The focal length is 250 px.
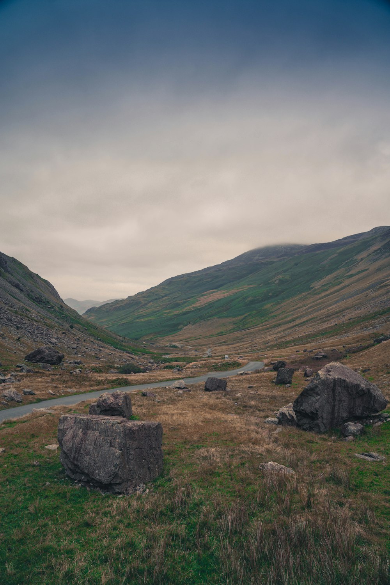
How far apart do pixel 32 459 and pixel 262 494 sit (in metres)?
16.9

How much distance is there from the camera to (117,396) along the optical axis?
27.5 metres

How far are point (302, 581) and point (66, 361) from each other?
74.9 meters

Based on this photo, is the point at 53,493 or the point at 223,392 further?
the point at 223,392

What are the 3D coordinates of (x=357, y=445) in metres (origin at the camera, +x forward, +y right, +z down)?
(20.95, 13.48, 12.71)

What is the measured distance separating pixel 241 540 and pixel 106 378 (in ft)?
179

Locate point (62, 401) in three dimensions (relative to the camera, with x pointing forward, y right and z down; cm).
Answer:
(3938, -2054, 1702)

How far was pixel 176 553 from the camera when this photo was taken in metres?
10.3

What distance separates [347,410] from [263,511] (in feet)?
54.0

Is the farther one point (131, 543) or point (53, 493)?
point (53, 493)

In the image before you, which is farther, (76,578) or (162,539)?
(162,539)

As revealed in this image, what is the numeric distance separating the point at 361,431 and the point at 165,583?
22.0 m

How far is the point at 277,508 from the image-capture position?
42.1ft

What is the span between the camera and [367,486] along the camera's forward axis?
15.0 meters

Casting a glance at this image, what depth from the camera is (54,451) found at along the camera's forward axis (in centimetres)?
2053

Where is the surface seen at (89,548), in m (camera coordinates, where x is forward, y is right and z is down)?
(10.58, -4.41, 10.70)

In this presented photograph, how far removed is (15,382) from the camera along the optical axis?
143 feet

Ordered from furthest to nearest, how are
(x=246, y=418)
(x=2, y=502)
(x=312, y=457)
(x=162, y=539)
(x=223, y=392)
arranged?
1. (x=223, y=392)
2. (x=246, y=418)
3. (x=312, y=457)
4. (x=2, y=502)
5. (x=162, y=539)

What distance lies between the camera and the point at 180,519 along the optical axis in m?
12.6

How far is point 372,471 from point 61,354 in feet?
218

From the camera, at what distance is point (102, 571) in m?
9.10

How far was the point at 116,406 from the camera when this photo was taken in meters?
26.5

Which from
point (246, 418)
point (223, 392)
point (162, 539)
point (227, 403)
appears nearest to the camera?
point (162, 539)
